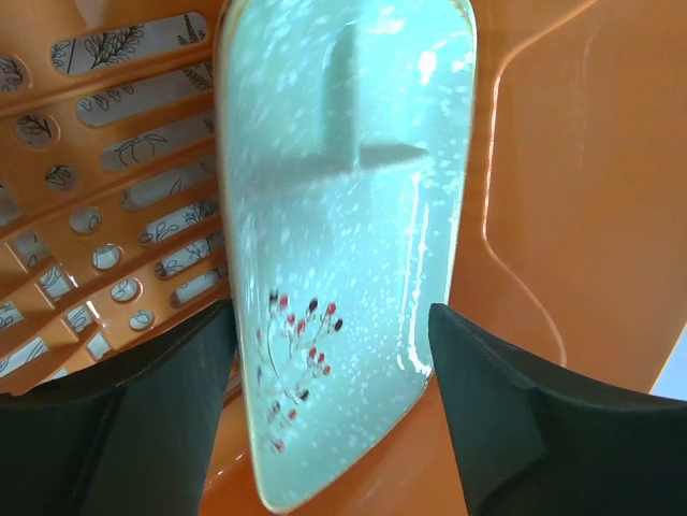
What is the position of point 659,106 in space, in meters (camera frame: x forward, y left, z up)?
(0.164, -0.128, 0.061)

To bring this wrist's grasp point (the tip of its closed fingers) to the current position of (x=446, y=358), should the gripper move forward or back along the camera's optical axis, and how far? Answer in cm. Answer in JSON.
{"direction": "back", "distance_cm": 2.0}

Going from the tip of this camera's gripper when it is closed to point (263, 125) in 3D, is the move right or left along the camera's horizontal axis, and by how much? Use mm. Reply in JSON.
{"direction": "left", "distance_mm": 21}

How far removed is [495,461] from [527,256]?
177mm

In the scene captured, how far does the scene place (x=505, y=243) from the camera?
0.250m

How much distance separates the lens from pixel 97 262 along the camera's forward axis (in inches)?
5.94

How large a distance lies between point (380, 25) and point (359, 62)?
0.014m

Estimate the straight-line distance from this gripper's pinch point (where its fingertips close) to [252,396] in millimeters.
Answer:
42

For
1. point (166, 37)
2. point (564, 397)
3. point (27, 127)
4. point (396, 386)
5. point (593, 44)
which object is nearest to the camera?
point (564, 397)

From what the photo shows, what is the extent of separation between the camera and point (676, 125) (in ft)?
0.533

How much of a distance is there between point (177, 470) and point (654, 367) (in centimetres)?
23.3

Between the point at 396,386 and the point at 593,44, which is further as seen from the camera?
the point at 396,386

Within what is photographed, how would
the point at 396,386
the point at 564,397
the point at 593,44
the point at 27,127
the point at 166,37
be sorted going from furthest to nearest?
the point at 396,386 → the point at 593,44 → the point at 166,37 → the point at 27,127 → the point at 564,397

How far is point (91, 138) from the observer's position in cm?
13.7

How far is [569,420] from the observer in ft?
0.203

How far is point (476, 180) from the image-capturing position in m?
0.241

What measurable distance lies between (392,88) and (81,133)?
108 millimetres

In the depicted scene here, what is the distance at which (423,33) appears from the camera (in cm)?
14.9

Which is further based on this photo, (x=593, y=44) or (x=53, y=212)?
(x=593, y=44)

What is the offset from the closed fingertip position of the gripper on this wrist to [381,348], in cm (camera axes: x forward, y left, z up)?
(5.9, -2.4, -2.5)

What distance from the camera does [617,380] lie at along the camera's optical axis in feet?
0.749

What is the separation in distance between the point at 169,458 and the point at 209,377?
3.1cm

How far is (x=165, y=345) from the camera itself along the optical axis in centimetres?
10.2

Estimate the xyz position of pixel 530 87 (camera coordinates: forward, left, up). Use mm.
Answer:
(196, -92, 82)

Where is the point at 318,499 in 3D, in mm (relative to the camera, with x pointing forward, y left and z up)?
(223, 9, -127)

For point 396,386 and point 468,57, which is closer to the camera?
point 468,57

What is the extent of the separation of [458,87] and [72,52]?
137 mm
